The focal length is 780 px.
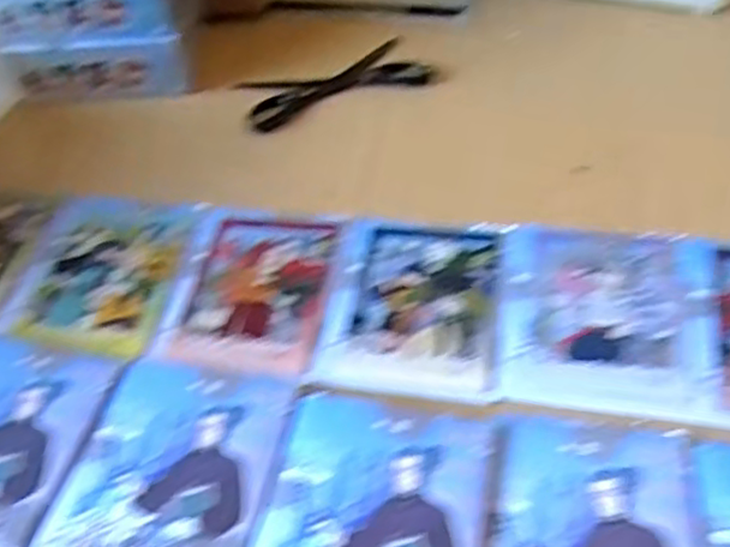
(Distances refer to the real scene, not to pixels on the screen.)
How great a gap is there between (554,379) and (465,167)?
0.197 meters

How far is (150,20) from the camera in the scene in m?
0.616

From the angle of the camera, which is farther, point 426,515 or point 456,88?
point 456,88

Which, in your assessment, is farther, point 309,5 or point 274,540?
point 309,5

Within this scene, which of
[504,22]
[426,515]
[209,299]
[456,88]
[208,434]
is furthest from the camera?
[504,22]

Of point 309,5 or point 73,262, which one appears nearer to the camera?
point 73,262

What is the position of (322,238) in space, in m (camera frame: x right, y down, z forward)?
(-0.029, -0.024, 0.537)

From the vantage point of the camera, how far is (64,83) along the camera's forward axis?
664mm

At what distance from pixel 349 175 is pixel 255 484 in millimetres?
254

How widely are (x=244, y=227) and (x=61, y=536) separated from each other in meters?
0.238

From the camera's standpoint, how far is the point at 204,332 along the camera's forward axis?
0.489 m

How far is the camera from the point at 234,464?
0.414m

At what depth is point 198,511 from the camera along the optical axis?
1.305 feet

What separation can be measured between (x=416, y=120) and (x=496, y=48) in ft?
0.400

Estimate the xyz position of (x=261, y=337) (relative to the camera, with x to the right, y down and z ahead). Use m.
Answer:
(-0.064, 0.040, 0.481)

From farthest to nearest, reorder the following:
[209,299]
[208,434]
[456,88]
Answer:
1. [456,88]
2. [209,299]
3. [208,434]

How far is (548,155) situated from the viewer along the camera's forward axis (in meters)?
0.576

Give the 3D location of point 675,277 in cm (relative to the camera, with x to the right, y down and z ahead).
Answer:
(19.4, 0.3, 48.4)

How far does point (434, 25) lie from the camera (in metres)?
0.714

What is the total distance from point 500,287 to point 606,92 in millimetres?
230

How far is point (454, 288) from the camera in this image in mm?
494

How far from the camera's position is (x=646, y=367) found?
1.454 feet

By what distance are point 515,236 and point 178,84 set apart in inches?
12.94
